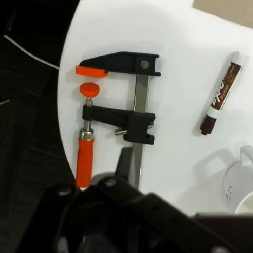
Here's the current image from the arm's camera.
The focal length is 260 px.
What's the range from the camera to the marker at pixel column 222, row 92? 12.9 inches
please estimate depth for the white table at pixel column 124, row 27 12.9 inches
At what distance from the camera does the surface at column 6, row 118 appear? 44.9 inches
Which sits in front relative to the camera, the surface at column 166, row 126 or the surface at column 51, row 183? the surface at column 166, row 126
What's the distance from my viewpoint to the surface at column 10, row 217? 52.1 inches
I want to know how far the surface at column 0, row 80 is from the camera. 42.6 inches
